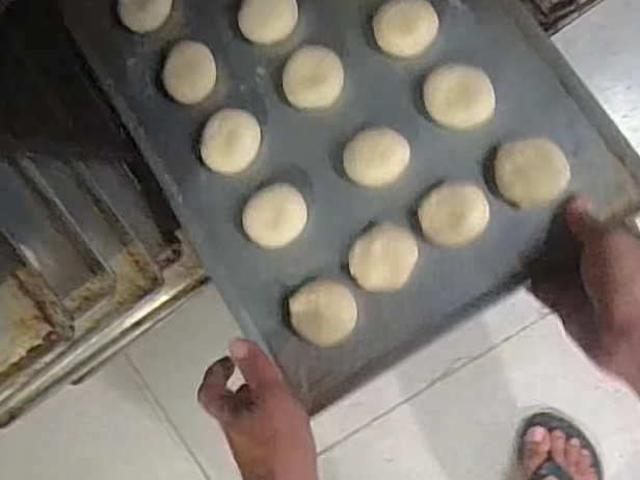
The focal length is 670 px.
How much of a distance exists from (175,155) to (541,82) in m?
0.302

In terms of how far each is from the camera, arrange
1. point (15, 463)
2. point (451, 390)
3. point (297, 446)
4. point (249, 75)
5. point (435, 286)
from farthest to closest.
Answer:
point (15, 463) > point (451, 390) > point (249, 75) > point (435, 286) > point (297, 446)

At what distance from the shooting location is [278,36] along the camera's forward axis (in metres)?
0.550

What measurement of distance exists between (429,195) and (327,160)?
0.093 meters

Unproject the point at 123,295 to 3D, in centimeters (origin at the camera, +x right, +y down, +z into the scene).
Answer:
(-16.5, 4.7, 56.3)

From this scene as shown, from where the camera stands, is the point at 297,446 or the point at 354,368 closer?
the point at 297,446

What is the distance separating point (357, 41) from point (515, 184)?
0.600 feet

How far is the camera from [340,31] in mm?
560

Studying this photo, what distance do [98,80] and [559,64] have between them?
39.0cm

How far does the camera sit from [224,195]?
554 millimetres

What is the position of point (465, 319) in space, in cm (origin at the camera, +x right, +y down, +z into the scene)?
(11.2, 6.1, 51.5)

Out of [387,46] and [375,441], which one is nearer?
[387,46]

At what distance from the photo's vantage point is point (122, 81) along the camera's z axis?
23.60 inches

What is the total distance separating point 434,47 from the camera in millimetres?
521

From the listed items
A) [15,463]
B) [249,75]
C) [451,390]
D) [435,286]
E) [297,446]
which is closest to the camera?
[297,446]

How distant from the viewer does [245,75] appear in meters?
0.571

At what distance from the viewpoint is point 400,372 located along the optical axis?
93.7 centimetres

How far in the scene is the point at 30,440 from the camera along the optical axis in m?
1.060

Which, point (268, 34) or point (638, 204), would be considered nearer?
point (638, 204)

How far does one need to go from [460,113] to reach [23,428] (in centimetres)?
87.1

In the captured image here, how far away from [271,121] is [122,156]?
14.4 cm

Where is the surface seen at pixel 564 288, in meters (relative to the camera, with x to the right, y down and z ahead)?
(0.176, 0.035, 0.483)

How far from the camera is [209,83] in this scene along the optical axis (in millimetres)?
568
